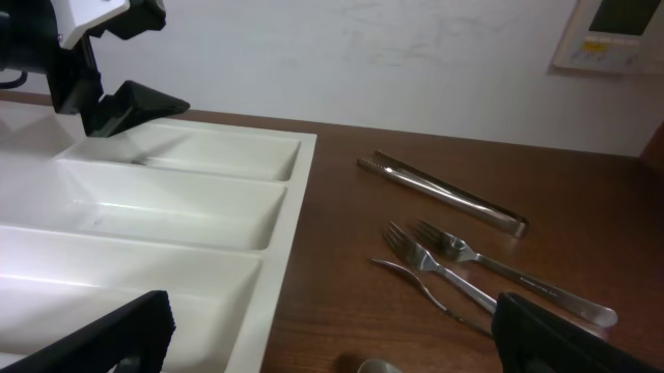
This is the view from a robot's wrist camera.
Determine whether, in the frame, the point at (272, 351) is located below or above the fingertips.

In the frame, the point at (272, 351) is below the fingertips.

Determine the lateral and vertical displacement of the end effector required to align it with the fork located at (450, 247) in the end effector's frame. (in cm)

To center the fork located at (450, 247) on the tool axis, the gripper moves 12.2 cm to the right and 12.8 cm down.

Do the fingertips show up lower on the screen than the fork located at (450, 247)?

Yes.

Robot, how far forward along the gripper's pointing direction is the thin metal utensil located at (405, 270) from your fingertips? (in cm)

Around 18.4 cm forward.

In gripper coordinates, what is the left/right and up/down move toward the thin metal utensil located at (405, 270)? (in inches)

Shift 2.8 in to the right and 5.3 in down.

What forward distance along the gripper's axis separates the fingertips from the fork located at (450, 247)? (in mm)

I'd say 214 mm.

